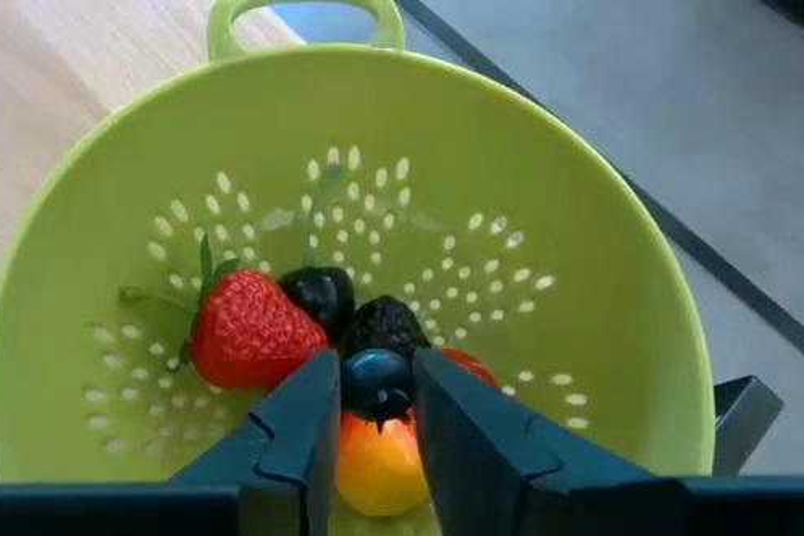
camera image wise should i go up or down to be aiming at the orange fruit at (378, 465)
Down
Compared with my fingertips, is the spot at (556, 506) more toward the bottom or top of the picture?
Bottom
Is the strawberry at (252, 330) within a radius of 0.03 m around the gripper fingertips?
No
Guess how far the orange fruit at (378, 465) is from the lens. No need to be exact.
0.13 m
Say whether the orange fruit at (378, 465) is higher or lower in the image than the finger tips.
Lower
